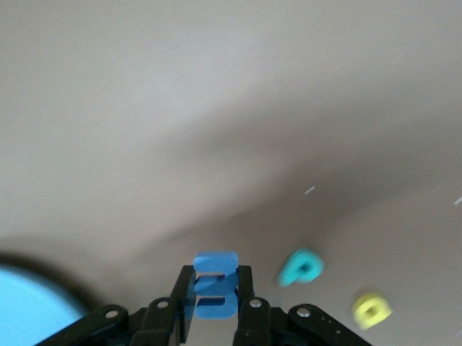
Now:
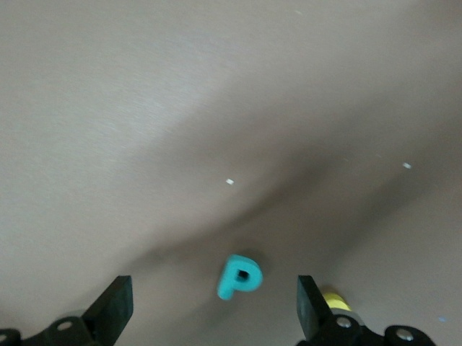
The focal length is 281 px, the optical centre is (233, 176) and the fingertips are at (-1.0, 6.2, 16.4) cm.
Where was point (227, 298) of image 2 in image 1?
[287, 285]
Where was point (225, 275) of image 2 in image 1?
[288, 266]
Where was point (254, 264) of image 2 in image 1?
[315, 261]
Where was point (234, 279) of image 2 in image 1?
[295, 270]
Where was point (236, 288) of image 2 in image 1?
[295, 278]
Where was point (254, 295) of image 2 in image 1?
[307, 286]
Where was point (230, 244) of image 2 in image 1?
[298, 241]
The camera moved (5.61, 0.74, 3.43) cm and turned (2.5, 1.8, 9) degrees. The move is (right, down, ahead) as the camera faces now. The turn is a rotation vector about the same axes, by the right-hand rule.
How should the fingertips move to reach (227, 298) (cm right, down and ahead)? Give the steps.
Match in image 1: (287, 285)
Lens distortion: small
Without the rotation = (287, 285) rotated by (-2.5, -1.8, -9) degrees = (296, 289)
Disparity in x = 296 - 227 = 69 px
Pixels from centre = 296 - 233 = 63 px
Depth = (focal length * move right - pixels from centre * move ahead) / disparity = (281 * 5.61 - 63 * 3.43) / 69 = (1576.41 - 216.09) / 69 = 1360.32 / 69 = 19.7 cm
Right of the camera = (x - centre x) * depth / focal length = (227 - 233) * 19.7 / 281 = -0.4 cm
Down from the camera = (y - centre y) * depth / focal length = (298 - 176) * 19.7 / 281 = 8.6 cm
Offset = (right, down, depth) - fingertips = (-0.4, 8.6, 19.7) - (-1.0, 6.2, 16.4) = (0.6, 2.4, 3.3) cm
Between the fingers? no
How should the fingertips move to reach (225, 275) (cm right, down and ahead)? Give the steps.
Match in image 1: (288, 266)
Lens distortion: small
Without the rotation = (288, 266) rotated by (-2.5, -1.8, -9) degrees = (294, 270)
Disparity in x = 294 - 225 = 69 px
Pixels from centre = 294 - 233 = 61 px
Depth = (focal length * move right - pixels from centre * move ahead) / disparity = (281 * 5.61 - 61 * 3.43) / 69 = (1576.41 - 209.23) / 69 = 1367.18 / 69 = 19.8 cm
Right of the camera = (x - centre x) * depth / focal length = (225 - 233) * 19.8 / 281 = -0.6 cm
Down from the camera = (y - centre y) * depth / focal length = (275 - 176) * 19.8 / 281 = 7.0 cm
Offset = (right, down, depth) - fingertips = (-0.6, 7.0, 19.8) - (-1.0, 6.2, 16.4) = (0.4, 0.8, 3.4) cm
Between the fingers? no
